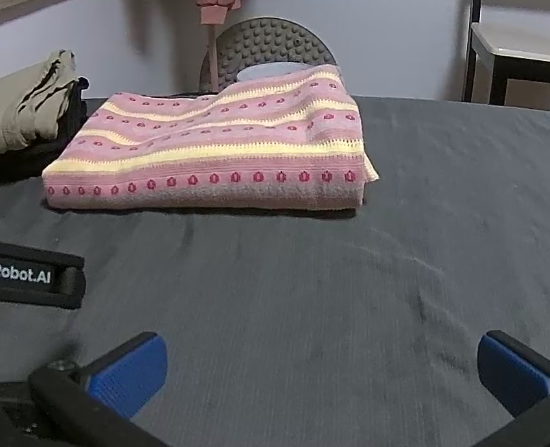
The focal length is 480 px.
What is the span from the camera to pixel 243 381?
0.220 m

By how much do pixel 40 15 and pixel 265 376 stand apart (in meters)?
1.005

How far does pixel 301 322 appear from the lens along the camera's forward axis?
251 millimetres

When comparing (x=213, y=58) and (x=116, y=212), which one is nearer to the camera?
(x=116, y=212)

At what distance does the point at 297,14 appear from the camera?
146.3 centimetres

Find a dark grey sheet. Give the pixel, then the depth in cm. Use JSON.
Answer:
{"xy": [541, 239], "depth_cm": 29.2}

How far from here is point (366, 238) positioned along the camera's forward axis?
0.307 metres

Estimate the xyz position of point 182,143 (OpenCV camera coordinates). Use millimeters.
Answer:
(-66, -57, 340)

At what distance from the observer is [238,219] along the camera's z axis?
333mm

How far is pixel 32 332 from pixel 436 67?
150.2 cm

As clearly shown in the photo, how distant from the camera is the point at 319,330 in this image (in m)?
0.245

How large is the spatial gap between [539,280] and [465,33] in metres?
1.368

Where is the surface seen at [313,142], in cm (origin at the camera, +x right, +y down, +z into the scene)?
(2.6, -5.5, 32.7)

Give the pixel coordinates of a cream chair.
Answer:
[536, 30]

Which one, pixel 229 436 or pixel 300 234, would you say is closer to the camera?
pixel 229 436

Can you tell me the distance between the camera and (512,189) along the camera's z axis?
0.346 meters

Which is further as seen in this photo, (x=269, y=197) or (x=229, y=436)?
(x=269, y=197)

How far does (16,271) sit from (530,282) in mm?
264

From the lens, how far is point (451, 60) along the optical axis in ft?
4.738
